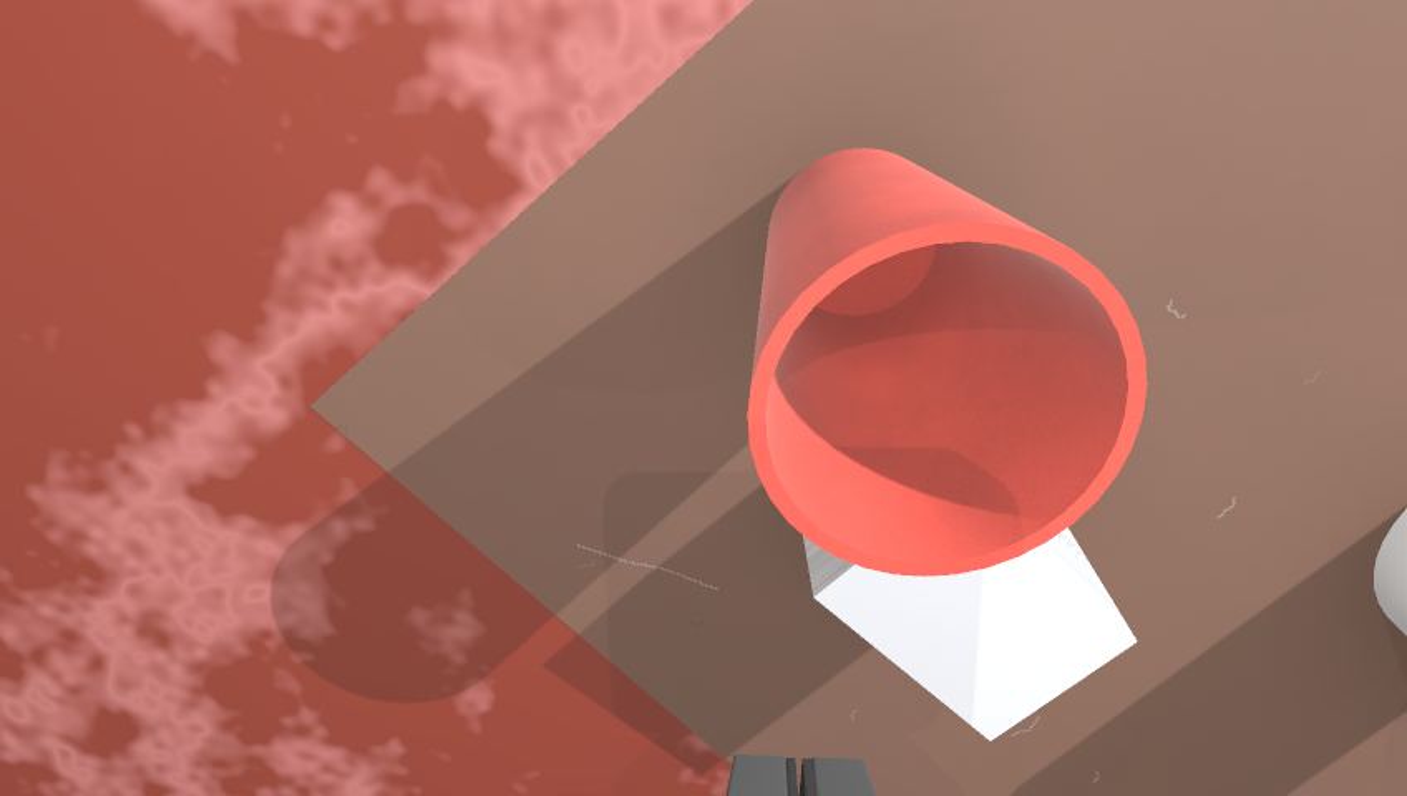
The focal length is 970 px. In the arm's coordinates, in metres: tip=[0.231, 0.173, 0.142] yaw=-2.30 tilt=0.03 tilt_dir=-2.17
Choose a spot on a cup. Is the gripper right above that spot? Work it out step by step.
Cup: pixel (933, 372)
Where the gripper would land: (739, 291)
Error right in the image ≈ 0.043 m
Error up in the image ≈ -0.005 m
Image right, in the arm's axes = (cos(yaw), sin(yaw)) = (cos(-2.30), sin(-2.30)) = (-0.666, -0.746)
Image up, in the arm's axes = (-sin(yaw), cos(yaw)) = (0.746, -0.666)
Move = error right × image right + error up × image up = 0.043 × (-0.666, -0.746) + (-0.005) × (0.746, -0.666) = (-0.032, -0.029) m
Target = tip + move = (0.231, 0.173) + (-0.032, -0.029) = (0.199, 0.144) m
Distance to move = √((-0.032)² + (-0.029)²) = 0.043 m
Lined up (within 0.02 m)? 0.043 ≥ 0.02, so no
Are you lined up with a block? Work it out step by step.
Block: pixel (983, 627)
Where the gripper would land: (739, 291)
Error right in the image ≈ 0.057 m
Error up in the image ≈ -0.063 m
Image right, in the arm's axes = (cos(yaw), sin(yaw)) = (cos(-2.30), sin(-2.30)) = (-0.666, -0.746)
Image up, in the arm's axes = (-sin(yaw), cos(yaw)) = (0.746, -0.666)
Move = error right × image right + error up × image up = 0.057 × (-0.666, -0.746) + (-0.063) × (0.746, -0.666) = (-0.085, -0.001) m
Target = tip + move = (0.231, 0.173) + (-0.085, -0.001) = (0.146, 0.172) m
Distance to move = √((-0.085)² + (-0.001)²) = 0.085 m
Lined up (within 0.02 m)? 0.085 ≥ 0.02, so no
